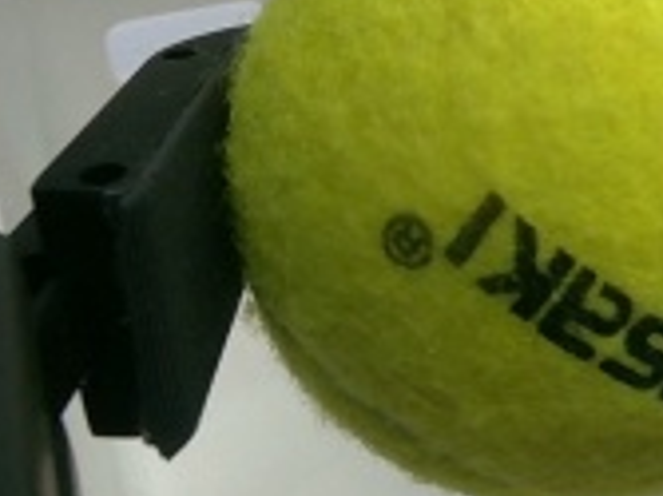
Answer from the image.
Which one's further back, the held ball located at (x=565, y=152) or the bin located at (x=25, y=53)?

the bin

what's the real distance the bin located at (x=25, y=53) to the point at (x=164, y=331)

approx. 0.162 m

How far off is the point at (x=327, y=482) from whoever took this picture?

approx. 0.239 m

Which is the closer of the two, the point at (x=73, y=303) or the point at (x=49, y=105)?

the point at (x=73, y=303)

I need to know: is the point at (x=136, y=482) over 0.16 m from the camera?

yep

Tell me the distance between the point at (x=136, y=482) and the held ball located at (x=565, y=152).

approx. 0.209 m

